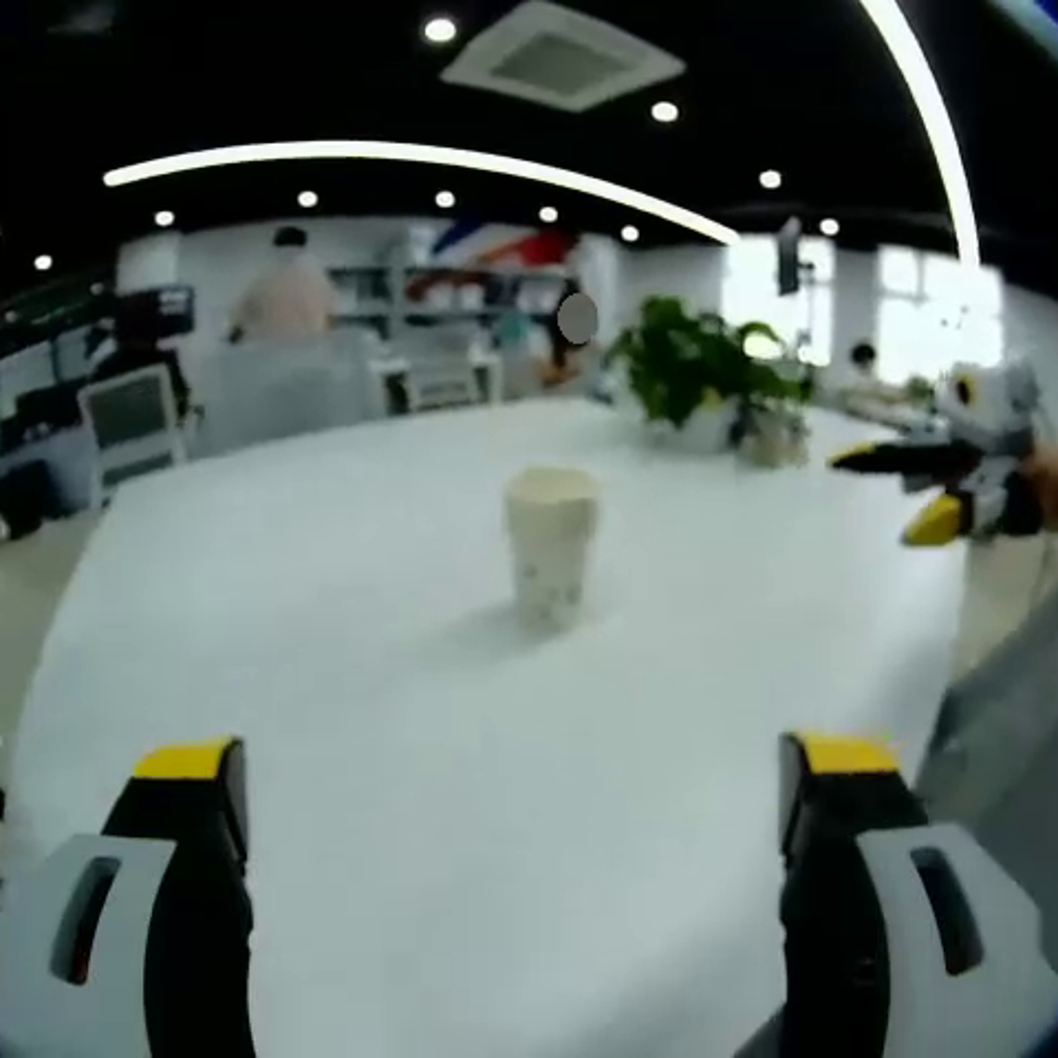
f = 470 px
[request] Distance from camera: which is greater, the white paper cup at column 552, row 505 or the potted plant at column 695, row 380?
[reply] The potted plant.
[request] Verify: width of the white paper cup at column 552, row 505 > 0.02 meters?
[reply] Yes.
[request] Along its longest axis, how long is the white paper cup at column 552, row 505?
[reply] 0.124 meters.
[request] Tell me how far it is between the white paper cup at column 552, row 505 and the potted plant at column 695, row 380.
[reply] 0.605 meters.
